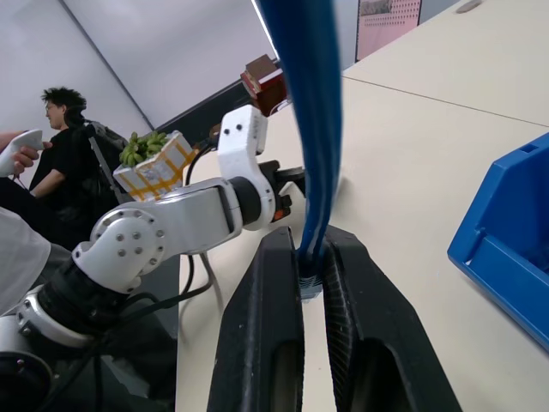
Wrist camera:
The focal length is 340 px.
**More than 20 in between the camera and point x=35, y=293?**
no

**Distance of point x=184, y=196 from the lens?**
27.3 cm

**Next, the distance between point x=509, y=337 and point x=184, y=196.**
23.3 cm

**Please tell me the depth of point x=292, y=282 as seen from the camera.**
6.9 cm

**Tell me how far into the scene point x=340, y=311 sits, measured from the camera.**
6.6 cm

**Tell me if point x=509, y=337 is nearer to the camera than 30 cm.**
yes

